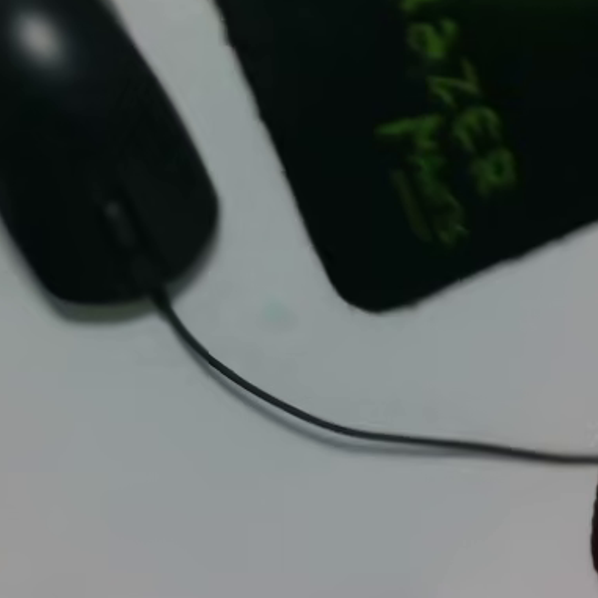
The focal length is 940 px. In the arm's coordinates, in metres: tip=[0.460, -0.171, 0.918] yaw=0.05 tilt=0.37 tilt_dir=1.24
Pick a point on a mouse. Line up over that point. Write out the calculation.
Mouse: pixel (65, 200)
Going straight down, the gripper lands at: (138, 322)
Gap right in the image ≈ -0.022 m
Gap up in the image ≈ 0.038 m
Image right, in the arm's axes = (cos(yaw), sin(yaw)) = (cos(0.05), sin(0.05)) = (0.999, 0.050)
Image up, in the arm's axes = (-sin(yaw), cos(yaw)) = (-0.050, 0.999)
Move = gap right × image right + gap up × image up = -0.022 × (0.999, 0.050) + 0.038 × (-0.050, 0.999) = (-0.024, 0.037) m
Goal = tip + move = (0.460, -0.171) + (-0.024, 0.037) = (0.436, -0.134) m
Distance to move = √((-0.024)² + 0.037²) = 0.044 m
Lined up before moving (within 0.02 m)? 0.044 ≥ 0.02, so no
